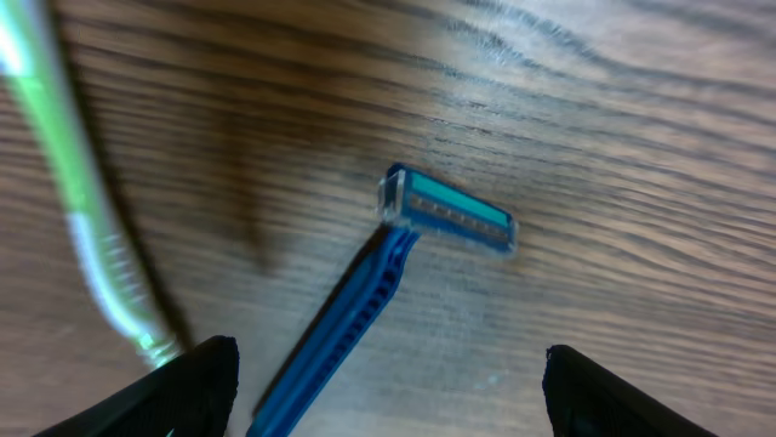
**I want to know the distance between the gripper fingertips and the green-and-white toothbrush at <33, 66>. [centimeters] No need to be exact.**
About 10cm

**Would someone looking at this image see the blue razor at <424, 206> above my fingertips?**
Yep

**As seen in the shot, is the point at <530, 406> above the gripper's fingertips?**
Nope

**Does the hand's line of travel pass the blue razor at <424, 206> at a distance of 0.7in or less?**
Nope

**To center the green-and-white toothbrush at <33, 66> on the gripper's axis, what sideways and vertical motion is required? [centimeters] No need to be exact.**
8cm to the left, 6cm up

